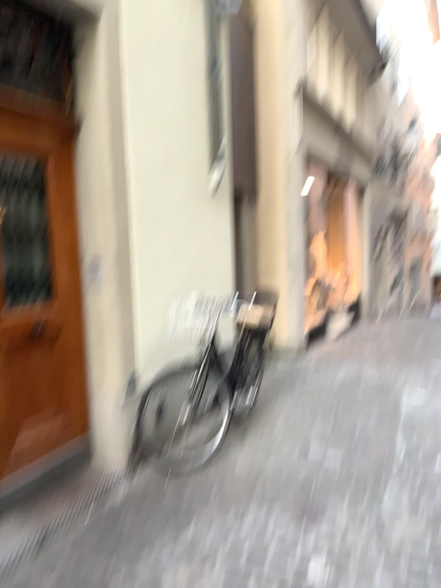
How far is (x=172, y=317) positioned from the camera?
11.8 ft

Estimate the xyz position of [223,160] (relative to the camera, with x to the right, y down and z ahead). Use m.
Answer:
(0.01, -1.22, 4.55)

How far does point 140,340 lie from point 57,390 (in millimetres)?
616

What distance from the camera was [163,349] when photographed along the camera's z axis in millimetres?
3605

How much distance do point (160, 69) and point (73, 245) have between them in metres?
1.47

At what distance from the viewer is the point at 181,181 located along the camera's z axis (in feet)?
12.7

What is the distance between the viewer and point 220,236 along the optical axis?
4594 millimetres

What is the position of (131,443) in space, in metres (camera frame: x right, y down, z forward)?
(-0.59, 0.99, 3.23)

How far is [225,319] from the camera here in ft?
15.0

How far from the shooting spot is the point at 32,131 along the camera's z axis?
8.99ft

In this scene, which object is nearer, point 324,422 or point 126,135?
point 126,135

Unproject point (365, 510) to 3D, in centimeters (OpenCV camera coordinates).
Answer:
(82, 124, 280)

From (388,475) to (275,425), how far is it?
1133mm

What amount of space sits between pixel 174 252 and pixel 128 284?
703mm

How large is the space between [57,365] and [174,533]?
122 centimetres

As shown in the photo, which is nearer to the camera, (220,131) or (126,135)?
(126,135)

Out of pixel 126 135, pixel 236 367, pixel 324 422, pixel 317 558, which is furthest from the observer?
pixel 236 367

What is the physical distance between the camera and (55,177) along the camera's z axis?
9.82 ft

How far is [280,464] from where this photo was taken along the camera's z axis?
3414 mm

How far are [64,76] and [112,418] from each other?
7.06 ft

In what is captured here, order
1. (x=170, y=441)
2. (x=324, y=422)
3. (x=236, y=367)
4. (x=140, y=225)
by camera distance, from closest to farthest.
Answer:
(x=140, y=225)
(x=170, y=441)
(x=324, y=422)
(x=236, y=367)

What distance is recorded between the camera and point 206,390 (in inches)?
173

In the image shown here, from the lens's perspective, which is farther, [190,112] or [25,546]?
[190,112]
